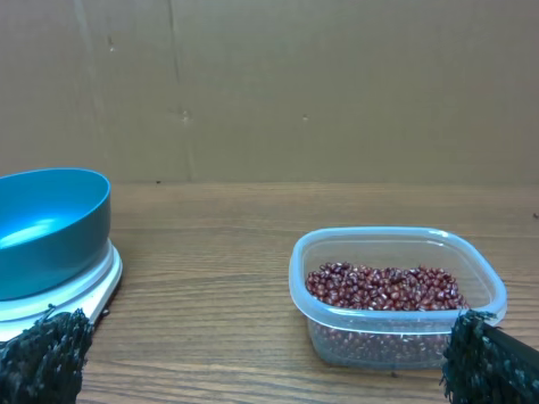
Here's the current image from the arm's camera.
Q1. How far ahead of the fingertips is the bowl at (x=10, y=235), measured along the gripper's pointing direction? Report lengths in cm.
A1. 27.5cm.

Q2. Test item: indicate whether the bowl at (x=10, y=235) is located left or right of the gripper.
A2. Left.

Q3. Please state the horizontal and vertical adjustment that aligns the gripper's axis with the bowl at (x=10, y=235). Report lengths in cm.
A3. Left 28.9cm / down 13.4cm.

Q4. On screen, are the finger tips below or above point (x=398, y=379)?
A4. Above.

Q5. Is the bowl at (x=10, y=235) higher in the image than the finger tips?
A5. Yes.

